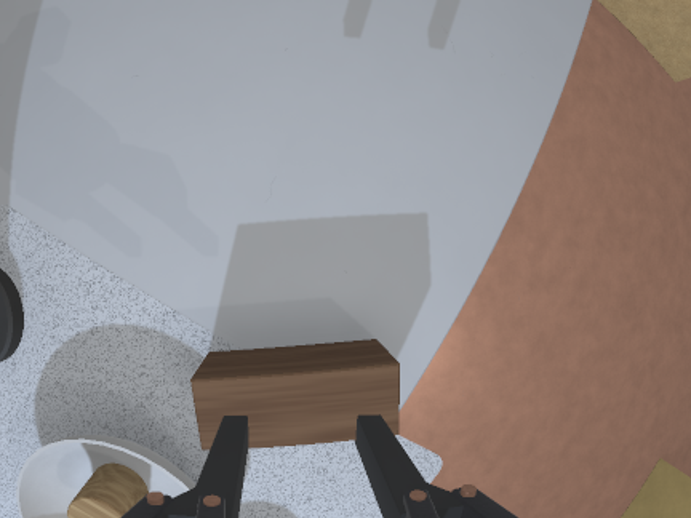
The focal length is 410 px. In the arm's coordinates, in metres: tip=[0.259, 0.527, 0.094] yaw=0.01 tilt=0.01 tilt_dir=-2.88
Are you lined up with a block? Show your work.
Block: pixel (298, 392)
Spot straight below the gripper: (293, 343)
Gap right in the image ≈ 0.001 m
Gap up in the image ≈ -0.014 m
Image right, in the arm's axes = (cos(yaw), sin(yaw)) = (cos(0.01), sin(0.01)) = (1.000, 0.010)
Image up, in the arm's axes = (-sin(yaw), cos(yaw)) = (-0.010, 1.000)
Move = gap right * image right + gap up * image up = 0.001 * (1.000, 0.010) + (-0.014) * (-0.010, 1.000) = (0.001, -0.014) m
Goal = tip + move = (0.259, 0.527) + (0.001, -0.014) = (0.260, 0.513) m
Distance to move = sqrt(0.001^2 + (-0.014)^2) = 0.014 m
Lined up (within 0.02 m)? 0.014 < 0.02, so yes
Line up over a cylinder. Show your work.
Cylinder: pixel (104, 499)
Spot straight below the gripper: (293, 343)
Gap right in the image ≈ -0.140 m
Gap up in the image ≈ -0.110 m
Image right, in the arm's axes = (cos(yaw), sin(yaw)) = (cos(0.01), sin(0.01)) = (1.000, 0.010)
Image up, in the arm's axes = (-sin(yaw), cos(yaw)) = (-0.010, 1.000)
Move = gap right * image right + gap up * image up = -0.140 * (1.000, 0.010) + (-0.110) * (-0.010, 1.000) = (-0.139, -0.111) m
Goal = tip + move = (0.259, 0.527) + (-0.139, -0.111) = (0.120, 0.416) m
Distance to move = sqrt((-0.139)^2 + (-0.111)^2) = 0.178 m
Lined up before moving (within 0.02 m)? 0.178 >= 0.02, so no
